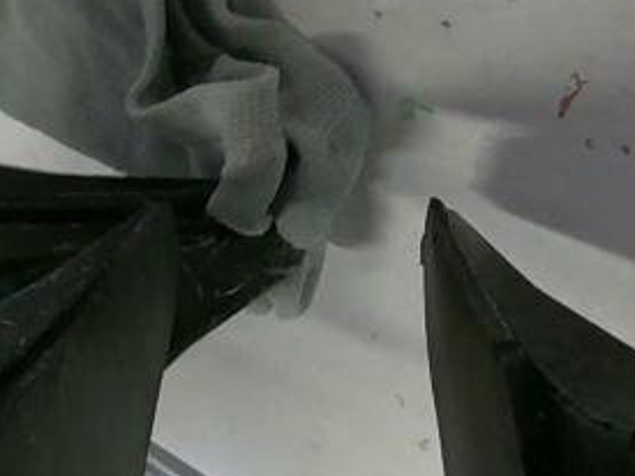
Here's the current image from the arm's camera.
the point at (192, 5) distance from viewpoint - 15.9 cm
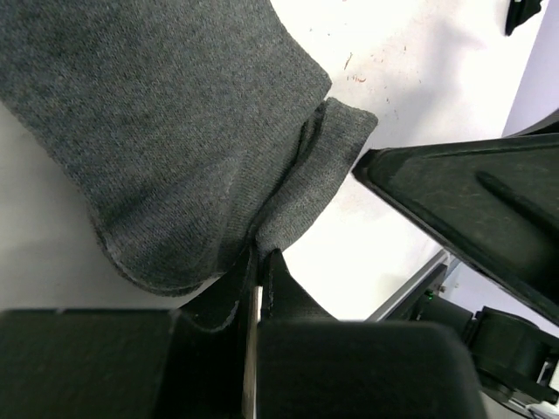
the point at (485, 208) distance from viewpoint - 11.3 cm
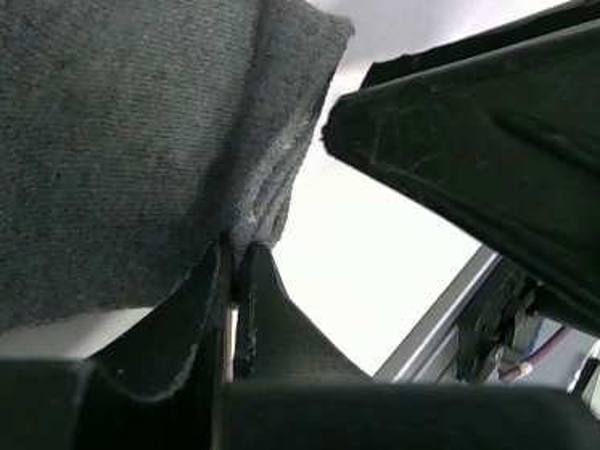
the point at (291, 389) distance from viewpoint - 3.4 cm
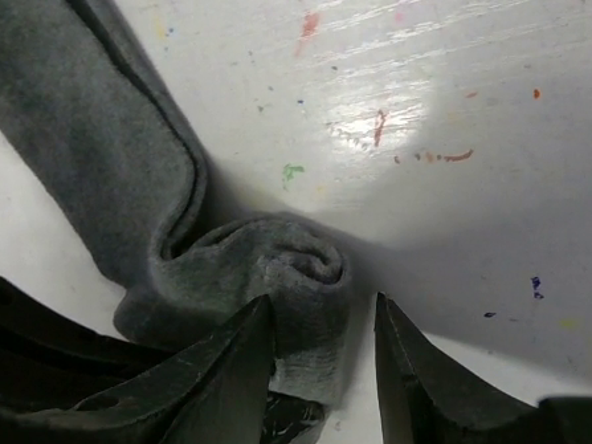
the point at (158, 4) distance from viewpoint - 13.7 cm
